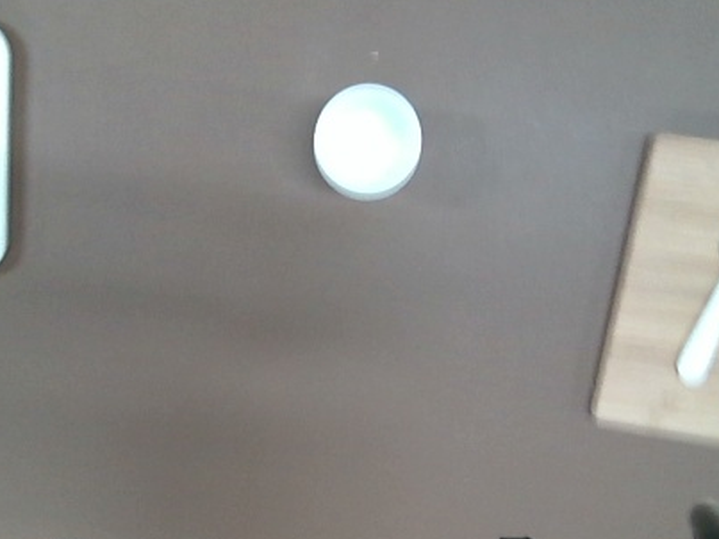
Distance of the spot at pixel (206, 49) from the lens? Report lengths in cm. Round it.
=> 57cm.
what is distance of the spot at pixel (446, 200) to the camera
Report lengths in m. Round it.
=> 0.58m.
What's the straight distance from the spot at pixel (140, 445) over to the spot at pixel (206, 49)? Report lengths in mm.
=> 355mm.
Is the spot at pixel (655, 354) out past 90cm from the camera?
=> Nope.
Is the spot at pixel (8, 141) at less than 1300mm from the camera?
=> Yep.
